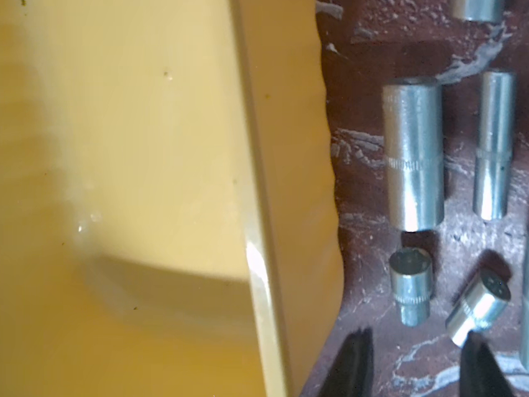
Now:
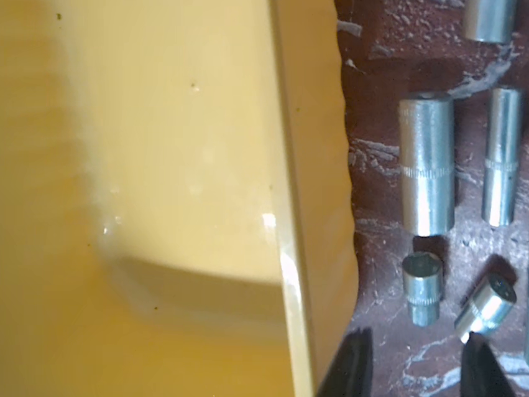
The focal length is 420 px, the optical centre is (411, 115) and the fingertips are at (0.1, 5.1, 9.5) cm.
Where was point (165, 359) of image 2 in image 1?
[144, 363]
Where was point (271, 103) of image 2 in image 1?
[233, 87]
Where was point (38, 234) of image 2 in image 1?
[6, 233]
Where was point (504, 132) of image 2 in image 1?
[496, 119]
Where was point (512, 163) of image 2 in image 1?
[505, 153]
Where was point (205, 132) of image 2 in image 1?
[179, 124]
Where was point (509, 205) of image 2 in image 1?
[502, 197]
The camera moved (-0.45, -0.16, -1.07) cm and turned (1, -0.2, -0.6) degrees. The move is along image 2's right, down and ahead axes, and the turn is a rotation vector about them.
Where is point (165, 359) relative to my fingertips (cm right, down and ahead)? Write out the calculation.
In image 1: (144, 363)
Lens distortion: small
Without the rotation = (144, 363) rotated by (-1, 0.2, 0.6) degrees = (141, 370)
Disparity in x = 141 - 165 = -24 px
Pixels from centre = 141 - 411 = -270 px
Depth = (focal length * move right - pixels from centre * move ahead) / disparity = (420 * (-0.45) - (-270) * (-1.07)) / (-24) = (-189 - 288.9) / (-24) = -477.9 / (-24) = 19.9 cm
Right of the camera ~ -11.7 cm
Down from the camera ~ 10.8 cm
From the fingertips = (right, down, depth) - fingertips = (-11.7, 10.8, 19.9) - (0.1, 5.1, 9.5) = (-11.8, 5.7, 10.4) cm
If I closed now, would that point be between the fingertips? no
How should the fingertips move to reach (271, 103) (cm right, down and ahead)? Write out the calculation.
In image 1: (233, 87)
Lens distortion: small
Without the rotation = (233, 87) rotated by (-1, 0.2, 0.6) degrees = (235, 93)
Disparity in x = 235 - 271 = -36 px
Pixels from centre = 235 - 411 = -176 px
Depth = (focal length * move right - pixels from centre * move ahead) / disparity = (420 * (-0.45) - (-176) * (-1.07)) / (-36) = (-189 - 188.32) / (-36) = -377.32 / (-36) = 10.5 cm
Right of the camera = (x - centre x) * depth / focal length = (271 - 411) * 10.5 / 420 = -3.5 cm
Down from the camera = (y - centre y) * depth / focal length = (103 - 115) * 10.5 / 420 = -0.3 cm
From the fingertips = (right, down, depth) - fingertips = (-3.5, -0.3, 10.5) - (0.1, 5.1, 9.5) = (-3.6, -5.4, 1.0) cm
If I closed now, would that point be between the fingertips? no
